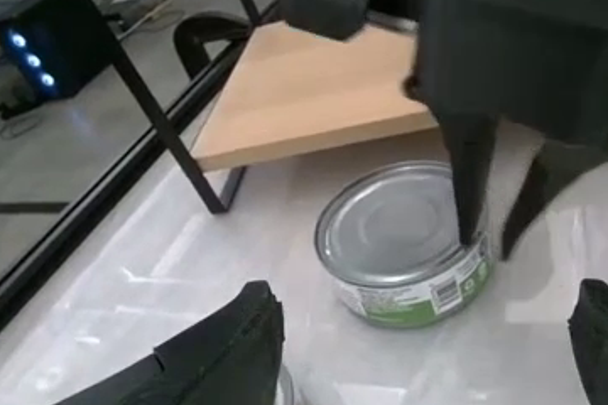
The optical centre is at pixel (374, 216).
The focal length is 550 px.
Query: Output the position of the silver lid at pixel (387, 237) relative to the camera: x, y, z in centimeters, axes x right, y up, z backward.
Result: (0.6, -1.0, -25.8)
